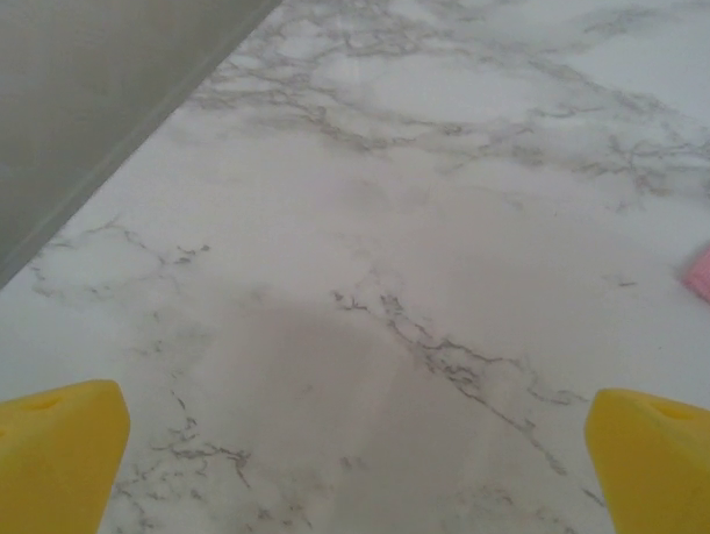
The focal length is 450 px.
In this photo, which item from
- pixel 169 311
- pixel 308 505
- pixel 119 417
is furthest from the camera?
pixel 169 311

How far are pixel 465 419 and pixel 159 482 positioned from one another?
10.5 cm

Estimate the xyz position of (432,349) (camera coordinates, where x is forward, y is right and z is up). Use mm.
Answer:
(165, 28, -30)

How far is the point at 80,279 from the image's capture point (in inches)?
7.89

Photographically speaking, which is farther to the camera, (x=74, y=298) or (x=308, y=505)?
(x=74, y=298)

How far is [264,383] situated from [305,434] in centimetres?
2.5

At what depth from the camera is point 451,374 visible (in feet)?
0.523

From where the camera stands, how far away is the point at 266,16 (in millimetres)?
300

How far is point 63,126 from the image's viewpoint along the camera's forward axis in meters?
0.253

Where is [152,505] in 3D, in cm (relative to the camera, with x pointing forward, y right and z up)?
(14.7, -6.7, -7.9)

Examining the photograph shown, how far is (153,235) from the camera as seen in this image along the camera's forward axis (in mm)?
209

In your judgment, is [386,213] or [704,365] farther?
[386,213]

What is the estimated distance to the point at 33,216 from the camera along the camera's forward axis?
8.94 inches

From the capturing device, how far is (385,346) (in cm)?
16.8

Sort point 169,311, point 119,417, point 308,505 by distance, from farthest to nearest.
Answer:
point 169,311 > point 308,505 > point 119,417

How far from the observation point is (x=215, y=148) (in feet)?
0.777

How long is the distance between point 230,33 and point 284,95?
96mm

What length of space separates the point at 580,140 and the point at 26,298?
0.262 metres

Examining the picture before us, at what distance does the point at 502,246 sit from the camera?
0.606 feet

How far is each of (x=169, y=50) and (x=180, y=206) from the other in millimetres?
134

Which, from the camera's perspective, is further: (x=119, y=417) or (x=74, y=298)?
(x=74, y=298)

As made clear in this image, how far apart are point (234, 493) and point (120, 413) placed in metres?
0.069

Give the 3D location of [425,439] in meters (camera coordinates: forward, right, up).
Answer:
(0.149, 0.023, -0.057)
